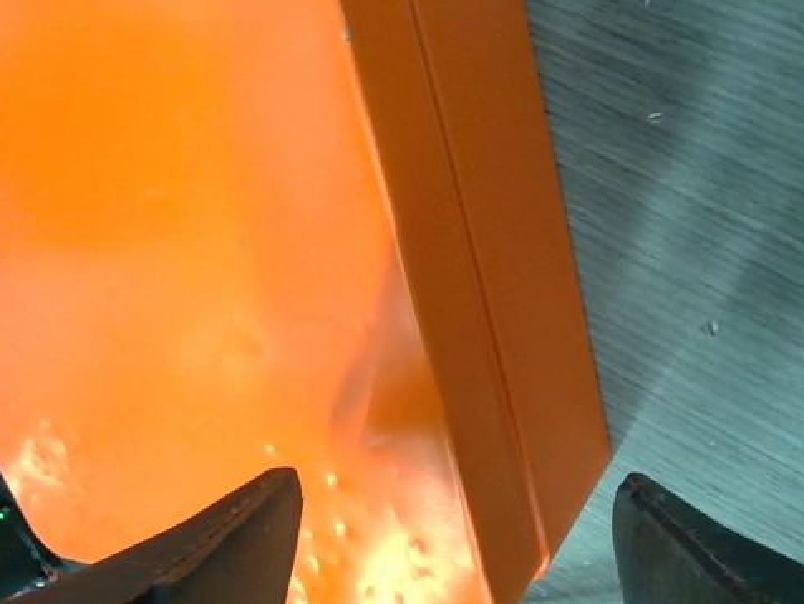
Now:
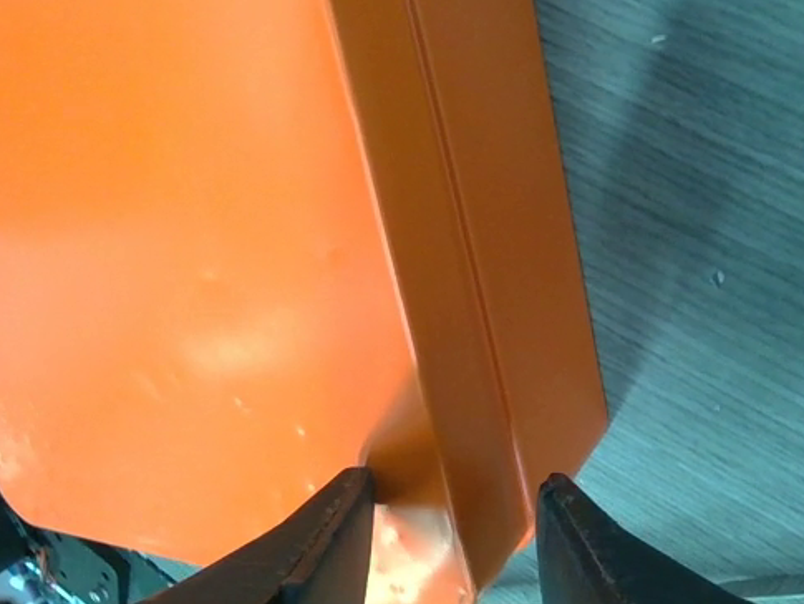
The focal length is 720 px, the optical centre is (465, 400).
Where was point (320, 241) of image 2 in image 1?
[357, 318]
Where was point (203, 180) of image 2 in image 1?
[246, 260]
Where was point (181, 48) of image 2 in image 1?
[228, 147]
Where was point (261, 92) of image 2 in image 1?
[303, 188]
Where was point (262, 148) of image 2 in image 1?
[304, 236]
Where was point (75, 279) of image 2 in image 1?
[116, 339]
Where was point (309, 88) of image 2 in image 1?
[349, 189]
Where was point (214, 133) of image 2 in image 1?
[258, 221]
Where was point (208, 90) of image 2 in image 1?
[253, 184]
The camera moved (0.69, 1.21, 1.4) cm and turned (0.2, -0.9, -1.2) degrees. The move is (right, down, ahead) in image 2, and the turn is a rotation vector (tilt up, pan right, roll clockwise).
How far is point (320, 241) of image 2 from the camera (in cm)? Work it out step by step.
In image 1: (357, 318)
Lens distortion: small
With the camera's turn undone = (357, 318) rotated by (-0.2, 0.9, 1.2) degrees = (370, 319)
Disparity in y = 319 − 241 = 78 px
Pixels from centre = 319 − 400 = -81 px
Depth = (focal length × move down − pixels from centre × move ahead) ÷ disparity = (720 × 1.21 − (-81) × 1.4) ÷ 78 = (871.2 − (-113.4)) ÷ 78 = 984.6 ÷ 78 = 12.6 cm
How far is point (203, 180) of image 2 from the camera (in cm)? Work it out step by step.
In image 1: (246, 260)
Lens distortion: small
With the camera's turn undone = (246, 260) rotated by (-0.2, 0.9, 1.2) degrees = (261, 259)
Disparity in y = 259 − 180 = 79 px
Pixels from centre = 259 − 400 = -141 px
Depth = (focal length × move down − pixels from centre × move ahead) ÷ disparity = (720 × 1.21 − (-141) × 1.4) ÷ 79 = (871.2 − (-197.4)) ÷ 79 = 1068.6 ÷ 79 = 13.5 cm
